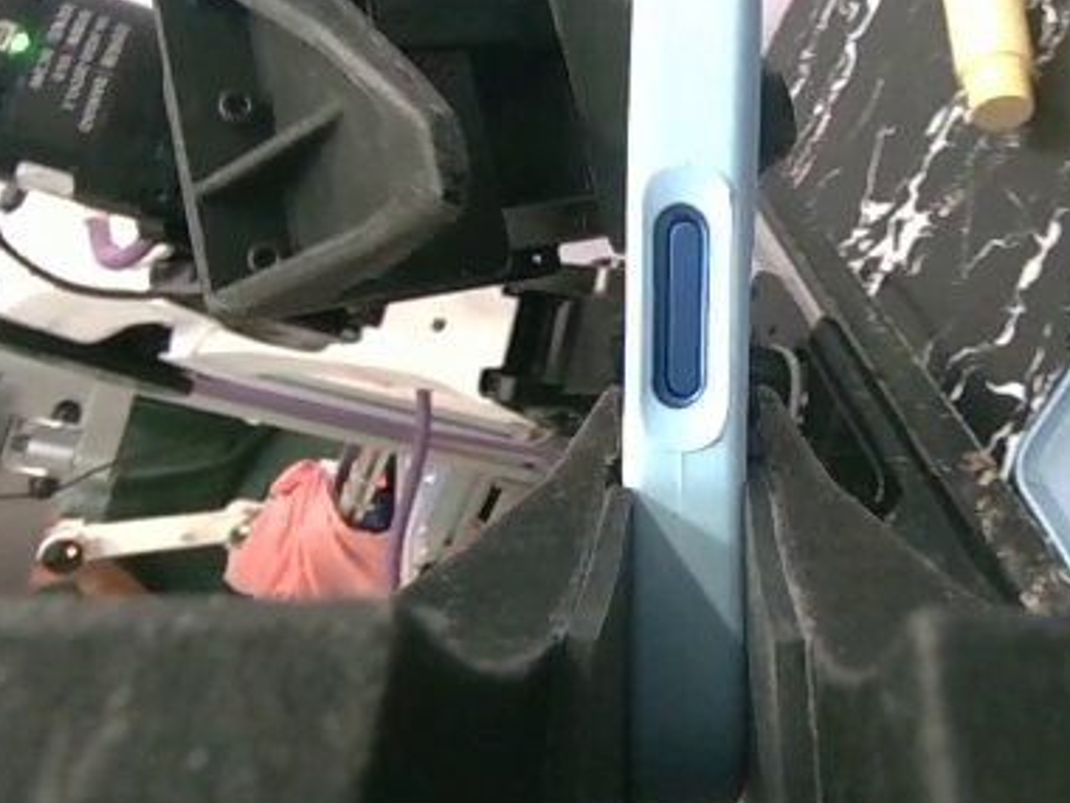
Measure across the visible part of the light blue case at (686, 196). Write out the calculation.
Real size ≈ 1.2 cm
Edges: (630, 195), (756, 198)
Size in pixels = √((756 − 630)² + (198 − 195)²) = 126 px
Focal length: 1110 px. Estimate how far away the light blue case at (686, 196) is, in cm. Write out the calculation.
Distance = focal length × real size ÷ size in pixels = 1110 × 1.2 ÷ 126 = 10.6 cm
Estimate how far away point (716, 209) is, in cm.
10.6
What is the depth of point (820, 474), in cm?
11.0
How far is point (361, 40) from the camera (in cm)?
16.8
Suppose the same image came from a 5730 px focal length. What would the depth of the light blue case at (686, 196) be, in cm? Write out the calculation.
Distance = focal length × real size ÷ size in pixels = 5730 × 1.2 ÷ 126 = 54.6 cm
